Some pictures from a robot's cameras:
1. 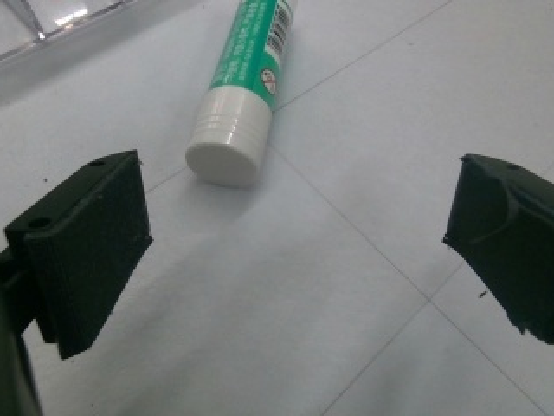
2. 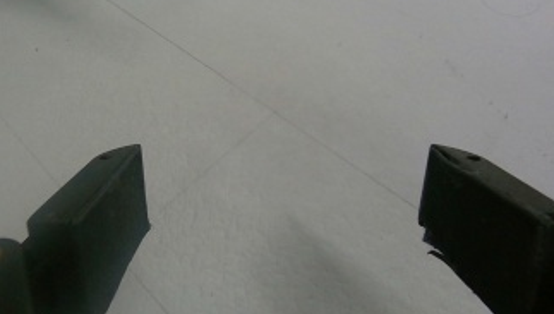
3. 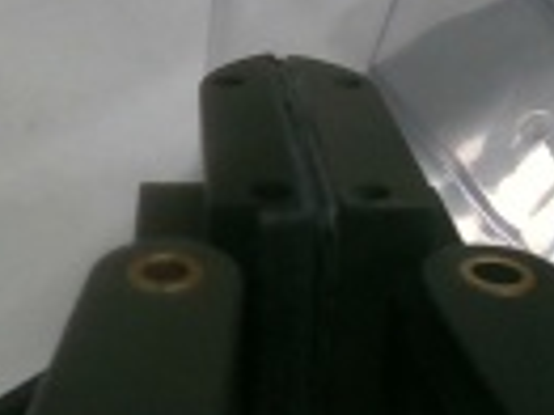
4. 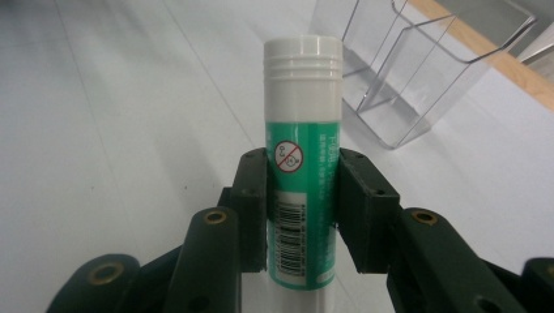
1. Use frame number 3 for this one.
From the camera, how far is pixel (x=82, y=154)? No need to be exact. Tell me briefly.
16 cm from the camera.
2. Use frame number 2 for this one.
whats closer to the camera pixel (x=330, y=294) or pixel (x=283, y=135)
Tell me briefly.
Pixel (x=330, y=294) is closer.
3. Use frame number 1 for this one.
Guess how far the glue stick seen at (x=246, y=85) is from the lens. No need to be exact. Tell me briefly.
13 cm.
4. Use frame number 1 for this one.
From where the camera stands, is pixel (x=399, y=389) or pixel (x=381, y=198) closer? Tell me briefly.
Pixel (x=399, y=389), I think.
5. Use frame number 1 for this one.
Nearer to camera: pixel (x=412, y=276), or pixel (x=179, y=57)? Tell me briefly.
It looks like pixel (x=412, y=276) is nearer.
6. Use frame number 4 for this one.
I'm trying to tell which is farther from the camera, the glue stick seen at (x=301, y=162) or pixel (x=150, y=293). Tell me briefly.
That's the glue stick seen at (x=301, y=162).
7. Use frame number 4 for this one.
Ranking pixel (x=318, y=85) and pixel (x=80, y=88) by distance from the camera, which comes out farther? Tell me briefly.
pixel (x=80, y=88)
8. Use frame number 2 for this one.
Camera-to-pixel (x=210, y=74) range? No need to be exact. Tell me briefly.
Roughly 19 cm.
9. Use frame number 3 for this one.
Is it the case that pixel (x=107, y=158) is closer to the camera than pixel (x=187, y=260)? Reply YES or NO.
NO
